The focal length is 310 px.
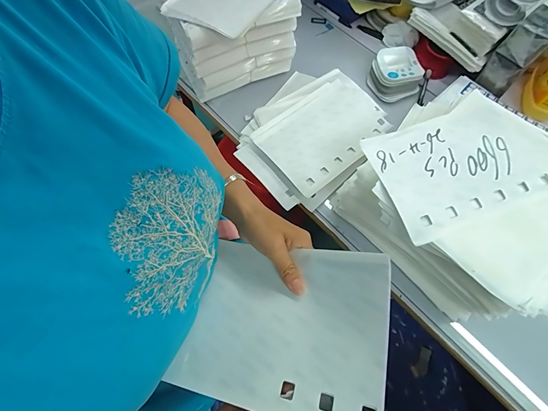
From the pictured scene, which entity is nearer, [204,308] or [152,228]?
[152,228]

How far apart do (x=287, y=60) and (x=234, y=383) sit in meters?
0.645

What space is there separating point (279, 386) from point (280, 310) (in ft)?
0.236

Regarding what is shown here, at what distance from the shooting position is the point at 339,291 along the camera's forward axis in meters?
0.323

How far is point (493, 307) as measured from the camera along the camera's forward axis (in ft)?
1.405

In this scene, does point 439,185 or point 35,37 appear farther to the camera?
point 439,185

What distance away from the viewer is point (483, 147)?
1.454ft

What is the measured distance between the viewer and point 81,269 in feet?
0.683

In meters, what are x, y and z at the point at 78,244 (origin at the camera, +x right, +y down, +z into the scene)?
(-0.132, 0.026, 0.208)

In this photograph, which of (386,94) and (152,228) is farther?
(386,94)

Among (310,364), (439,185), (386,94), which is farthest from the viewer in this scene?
(386,94)

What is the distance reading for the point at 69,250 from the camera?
0.203 meters

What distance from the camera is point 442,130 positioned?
0.452 meters

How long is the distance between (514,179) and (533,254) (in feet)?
0.331

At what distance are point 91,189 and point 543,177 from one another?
0.537 metres

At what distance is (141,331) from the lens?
242 millimetres

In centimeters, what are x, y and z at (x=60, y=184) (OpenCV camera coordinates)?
(-13.8, -1.3, 20.0)

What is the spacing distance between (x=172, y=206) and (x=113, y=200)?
0.160ft

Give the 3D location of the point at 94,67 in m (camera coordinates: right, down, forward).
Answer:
(-0.129, -0.099, 0.221)

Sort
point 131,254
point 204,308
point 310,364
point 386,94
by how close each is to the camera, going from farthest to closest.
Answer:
point 386,94 > point 204,308 > point 310,364 > point 131,254

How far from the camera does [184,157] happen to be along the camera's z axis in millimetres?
283

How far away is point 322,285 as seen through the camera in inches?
13.10

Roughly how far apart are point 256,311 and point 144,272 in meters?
0.147
